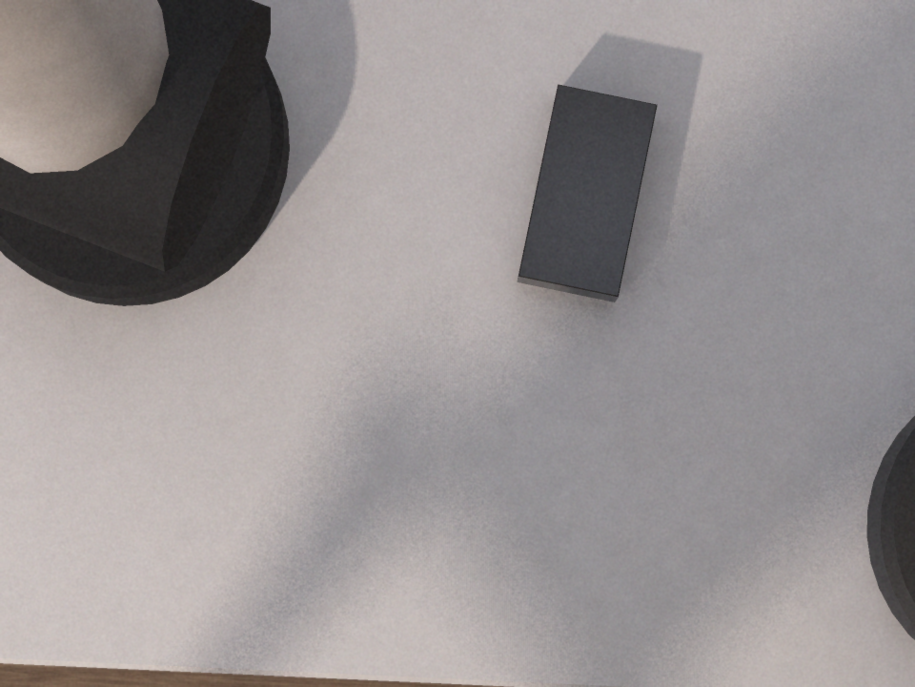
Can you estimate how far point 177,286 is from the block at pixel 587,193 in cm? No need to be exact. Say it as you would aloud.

Fifteen centimetres

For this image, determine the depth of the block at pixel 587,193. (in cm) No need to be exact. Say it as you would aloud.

Eighty-two centimetres

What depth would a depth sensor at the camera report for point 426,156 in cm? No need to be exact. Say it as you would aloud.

Eighty-four centimetres

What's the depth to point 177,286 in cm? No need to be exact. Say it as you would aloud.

Eighty-one centimetres

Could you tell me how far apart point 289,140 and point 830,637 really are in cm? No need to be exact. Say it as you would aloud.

Twenty-seven centimetres

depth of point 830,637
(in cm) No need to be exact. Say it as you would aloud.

Eighty-three centimetres

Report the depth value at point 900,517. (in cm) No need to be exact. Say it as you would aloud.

Seventy-nine centimetres

